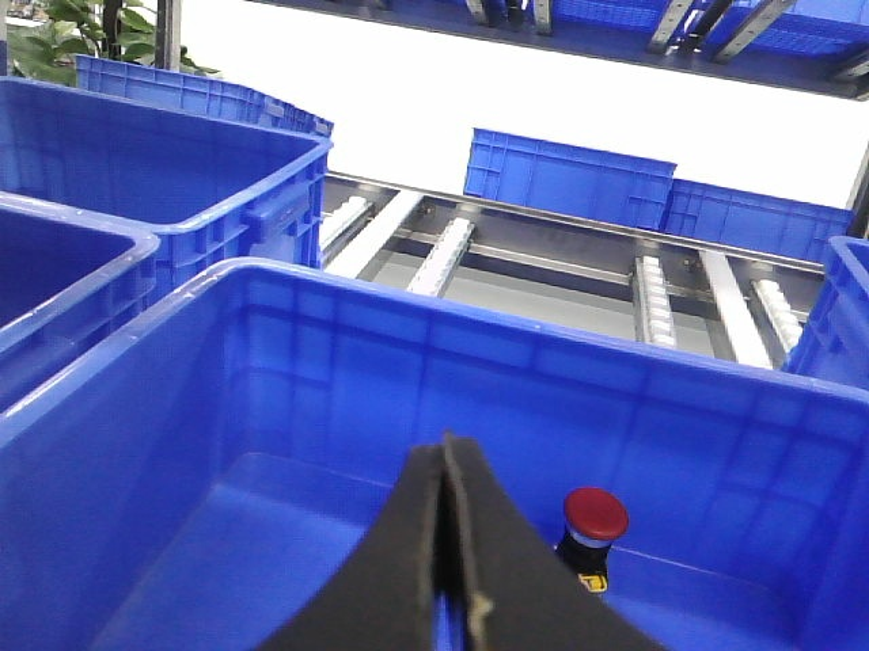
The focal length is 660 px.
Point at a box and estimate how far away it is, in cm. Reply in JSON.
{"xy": [155, 186], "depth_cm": 74.5}
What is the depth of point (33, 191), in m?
0.78
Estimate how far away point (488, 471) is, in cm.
9.9
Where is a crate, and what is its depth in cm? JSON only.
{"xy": [604, 186], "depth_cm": 113.0}
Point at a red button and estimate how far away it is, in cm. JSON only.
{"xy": [595, 514], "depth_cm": 38.5}
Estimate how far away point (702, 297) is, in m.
0.90
